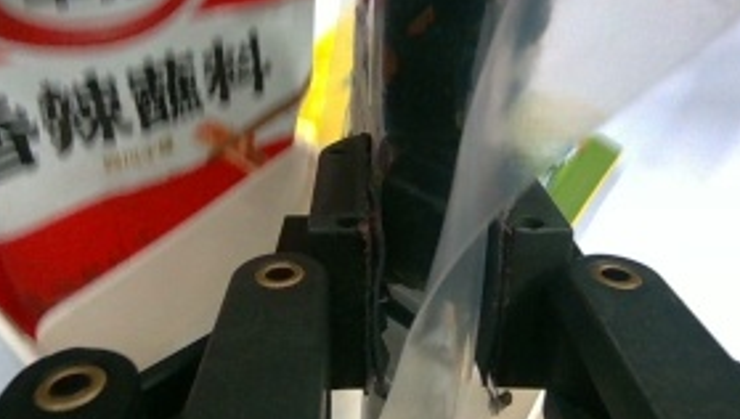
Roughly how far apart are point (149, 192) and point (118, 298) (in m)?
0.045

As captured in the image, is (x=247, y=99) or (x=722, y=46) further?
(x=722, y=46)

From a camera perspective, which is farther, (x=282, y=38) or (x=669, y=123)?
(x=669, y=123)

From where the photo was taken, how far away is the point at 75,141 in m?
0.193

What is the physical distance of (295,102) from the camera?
244mm

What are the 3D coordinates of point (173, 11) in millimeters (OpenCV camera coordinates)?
(-65, -65, 184)

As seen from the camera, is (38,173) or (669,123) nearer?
(38,173)

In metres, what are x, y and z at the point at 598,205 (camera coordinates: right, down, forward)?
(0.134, -0.003, 0.340)

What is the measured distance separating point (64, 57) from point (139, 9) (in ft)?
0.089

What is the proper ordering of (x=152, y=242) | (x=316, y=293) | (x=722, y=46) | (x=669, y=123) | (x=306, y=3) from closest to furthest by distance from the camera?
(x=316, y=293)
(x=306, y=3)
(x=152, y=242)
(x=669, y=123)
(x=722, y=46)

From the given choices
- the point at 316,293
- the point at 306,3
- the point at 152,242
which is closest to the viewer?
the point at 316,293

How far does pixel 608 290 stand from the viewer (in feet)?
0.226

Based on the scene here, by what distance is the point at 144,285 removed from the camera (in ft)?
0.673

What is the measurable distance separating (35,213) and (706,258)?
331 mm

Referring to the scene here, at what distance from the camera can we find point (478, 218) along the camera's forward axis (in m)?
0.075

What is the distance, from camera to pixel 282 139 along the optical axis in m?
0.249

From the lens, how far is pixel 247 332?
2.50 inches

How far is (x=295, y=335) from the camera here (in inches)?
2.47

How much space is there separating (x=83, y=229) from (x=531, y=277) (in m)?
0.189

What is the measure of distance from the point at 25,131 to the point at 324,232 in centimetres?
14.9

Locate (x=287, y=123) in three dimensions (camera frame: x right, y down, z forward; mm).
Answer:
(-36, -37, 246)

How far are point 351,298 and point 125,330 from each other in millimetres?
161

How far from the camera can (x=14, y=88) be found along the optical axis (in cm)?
17.0
